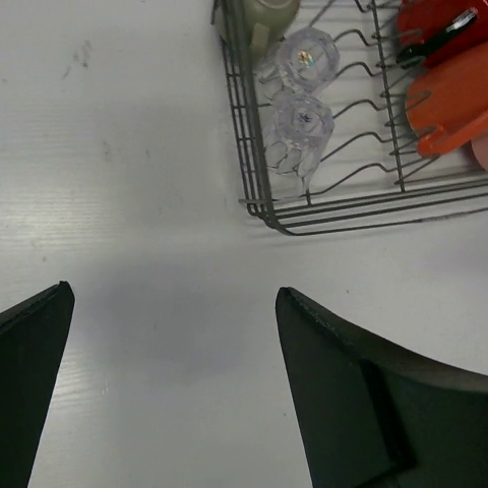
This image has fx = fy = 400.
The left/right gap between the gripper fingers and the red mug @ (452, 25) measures 233 millimetres to the right.
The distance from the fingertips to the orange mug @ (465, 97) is 356 millimetres.
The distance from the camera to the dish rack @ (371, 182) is 426 millimetres.
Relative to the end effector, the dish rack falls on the right.
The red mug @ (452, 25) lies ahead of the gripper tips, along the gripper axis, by 290 millimetres.
